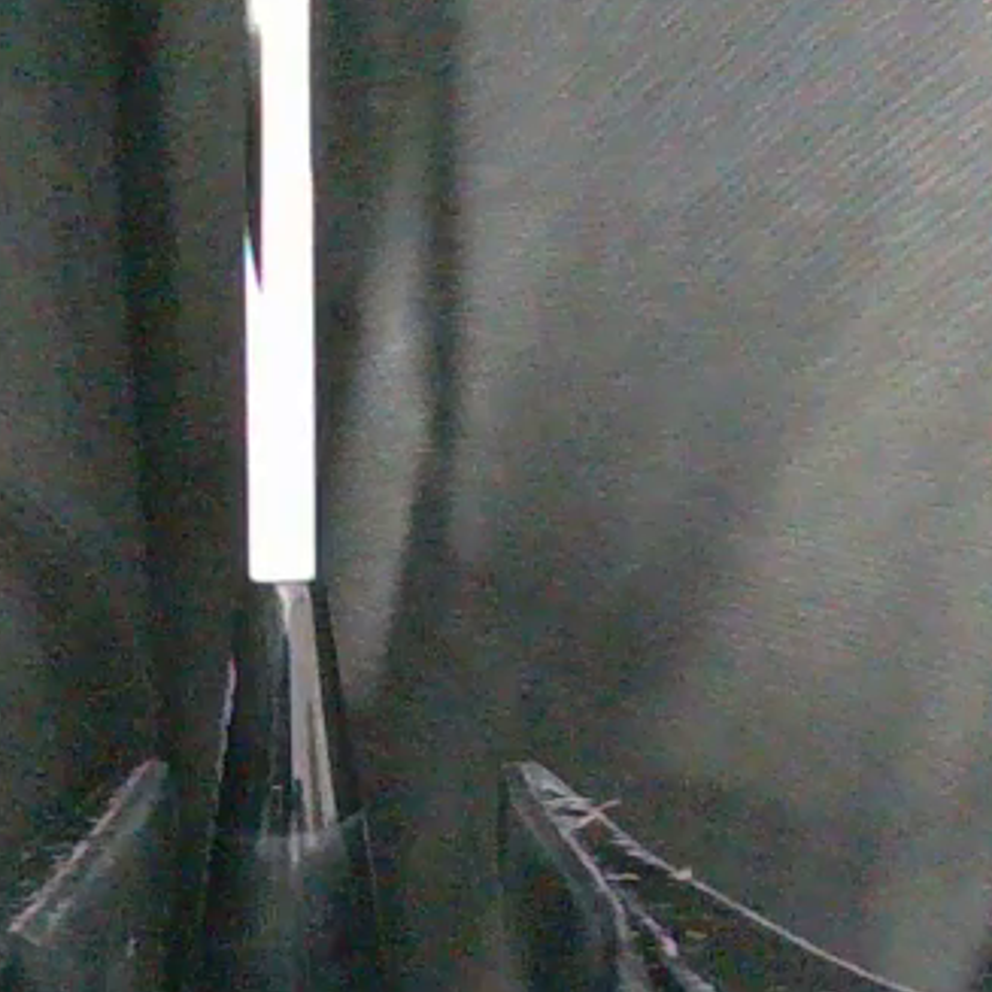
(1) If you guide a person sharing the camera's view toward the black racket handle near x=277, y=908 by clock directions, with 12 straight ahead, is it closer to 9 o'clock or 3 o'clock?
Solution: 9 o'clock
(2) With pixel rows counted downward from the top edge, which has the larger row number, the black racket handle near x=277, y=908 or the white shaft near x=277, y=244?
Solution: the black racket handle
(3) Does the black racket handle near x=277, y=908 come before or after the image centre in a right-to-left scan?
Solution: after
